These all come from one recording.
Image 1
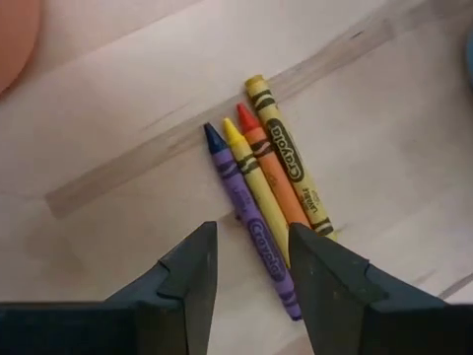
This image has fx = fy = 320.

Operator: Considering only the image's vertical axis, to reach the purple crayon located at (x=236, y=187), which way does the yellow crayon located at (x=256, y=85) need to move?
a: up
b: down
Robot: b
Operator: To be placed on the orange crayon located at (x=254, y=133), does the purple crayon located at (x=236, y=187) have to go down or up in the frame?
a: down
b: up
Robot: b
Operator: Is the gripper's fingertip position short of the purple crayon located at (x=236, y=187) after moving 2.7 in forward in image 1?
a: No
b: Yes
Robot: a
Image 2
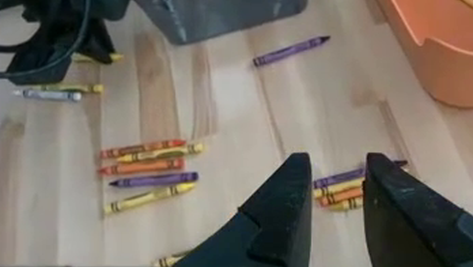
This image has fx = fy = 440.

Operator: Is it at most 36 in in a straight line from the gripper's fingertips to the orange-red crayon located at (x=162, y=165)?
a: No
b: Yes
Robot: b
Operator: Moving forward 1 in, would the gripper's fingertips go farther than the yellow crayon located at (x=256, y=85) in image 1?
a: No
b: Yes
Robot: a
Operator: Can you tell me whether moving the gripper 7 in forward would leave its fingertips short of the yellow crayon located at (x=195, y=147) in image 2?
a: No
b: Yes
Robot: b
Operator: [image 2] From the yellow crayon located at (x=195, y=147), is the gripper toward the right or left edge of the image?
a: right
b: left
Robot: a
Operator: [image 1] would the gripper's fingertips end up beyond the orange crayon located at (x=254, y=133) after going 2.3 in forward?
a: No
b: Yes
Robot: b
